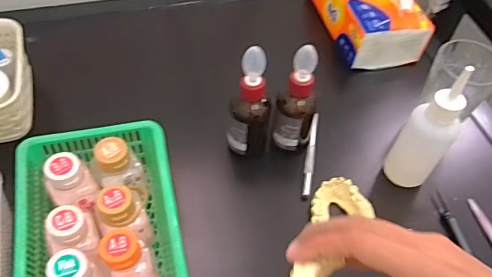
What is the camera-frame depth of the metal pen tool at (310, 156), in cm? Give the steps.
Edge pixels: (314, 114), (305, 200)
Actual size across the view ≈ 9.6 cm
Size in the image = sqrt((314 - 305)^2 + (200 - 114)^2) = 86 px
Focal length ≈ 430 px
Depth = focal length * actual size / size in the image = 430 * 9.6 / 86 = 48.0 cm
